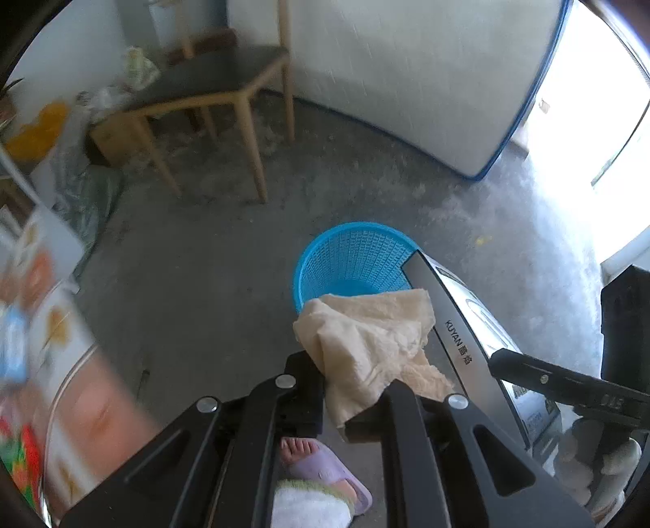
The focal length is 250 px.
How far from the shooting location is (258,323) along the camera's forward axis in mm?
597

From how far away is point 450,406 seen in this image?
6.4 cm

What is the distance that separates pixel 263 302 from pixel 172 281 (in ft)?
0.949

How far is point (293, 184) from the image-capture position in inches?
30.17

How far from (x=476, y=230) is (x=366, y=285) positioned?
1.532 feet

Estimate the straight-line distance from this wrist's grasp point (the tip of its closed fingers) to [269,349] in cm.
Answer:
48.6

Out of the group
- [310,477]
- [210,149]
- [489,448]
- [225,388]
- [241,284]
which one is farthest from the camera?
[210,149]

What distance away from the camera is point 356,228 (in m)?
0.463

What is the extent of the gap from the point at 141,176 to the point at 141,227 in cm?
30.6

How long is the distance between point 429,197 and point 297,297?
0.624 meters

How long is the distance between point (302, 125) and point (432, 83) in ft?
1.768

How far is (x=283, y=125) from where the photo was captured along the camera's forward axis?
89.8 cm

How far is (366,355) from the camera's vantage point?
0.280 feet

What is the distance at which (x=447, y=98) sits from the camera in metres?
0.616

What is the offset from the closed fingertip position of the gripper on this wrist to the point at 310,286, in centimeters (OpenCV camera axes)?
(-2.9, -0.8, 37.5)

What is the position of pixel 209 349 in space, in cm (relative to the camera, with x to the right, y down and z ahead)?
(-29.0, 19.1, 56.4)

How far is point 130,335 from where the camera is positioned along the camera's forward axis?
21.80 inches

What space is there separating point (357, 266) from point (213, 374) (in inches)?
17.34

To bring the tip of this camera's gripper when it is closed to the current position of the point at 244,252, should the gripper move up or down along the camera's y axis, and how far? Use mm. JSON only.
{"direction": "up", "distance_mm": 92}

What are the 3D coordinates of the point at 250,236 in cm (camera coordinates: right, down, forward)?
(-21.1, -10.4, 68.8)

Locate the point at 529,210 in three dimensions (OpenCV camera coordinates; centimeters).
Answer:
(90.3, -28.0, 80.3)

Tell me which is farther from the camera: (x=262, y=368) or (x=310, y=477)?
(x=262, y=368)

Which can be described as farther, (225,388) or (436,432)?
(225,388)

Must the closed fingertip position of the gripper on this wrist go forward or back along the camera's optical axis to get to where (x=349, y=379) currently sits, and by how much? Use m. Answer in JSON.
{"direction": "back", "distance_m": 0.052}

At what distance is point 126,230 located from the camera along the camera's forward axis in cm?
68.7

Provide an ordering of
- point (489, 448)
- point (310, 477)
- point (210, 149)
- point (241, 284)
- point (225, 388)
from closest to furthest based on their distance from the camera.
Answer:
1. point (489, 448)
2. point (310, 477)
3. point (225, 388)
4. point (241, 284)
5. point (210, 149)

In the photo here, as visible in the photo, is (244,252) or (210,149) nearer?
(244,252)
